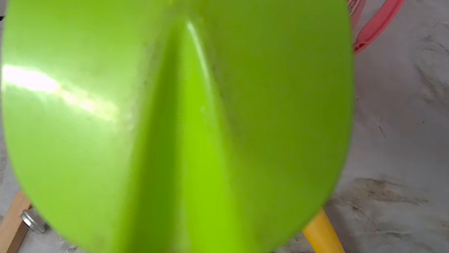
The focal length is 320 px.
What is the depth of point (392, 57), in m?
0.348
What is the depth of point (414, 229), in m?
0.263
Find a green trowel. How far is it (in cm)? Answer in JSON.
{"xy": [172, 61], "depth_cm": 5.2}
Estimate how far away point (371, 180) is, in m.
0.289
